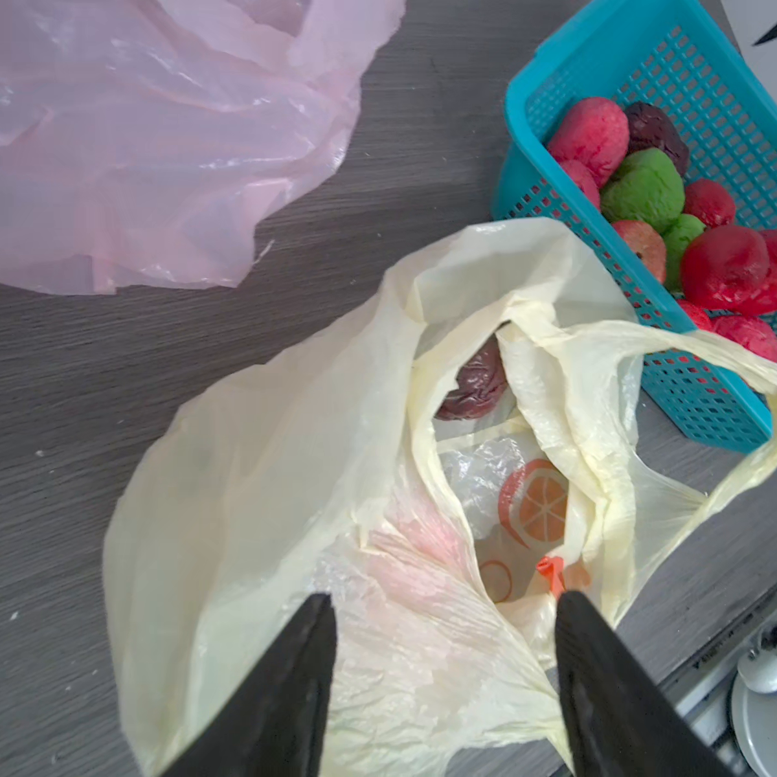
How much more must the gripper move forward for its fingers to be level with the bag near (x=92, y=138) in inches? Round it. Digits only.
6
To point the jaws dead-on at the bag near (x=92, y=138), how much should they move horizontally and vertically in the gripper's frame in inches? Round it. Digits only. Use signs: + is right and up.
-6, +4
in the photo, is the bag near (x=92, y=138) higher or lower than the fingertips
higher
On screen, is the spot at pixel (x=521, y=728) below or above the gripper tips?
below
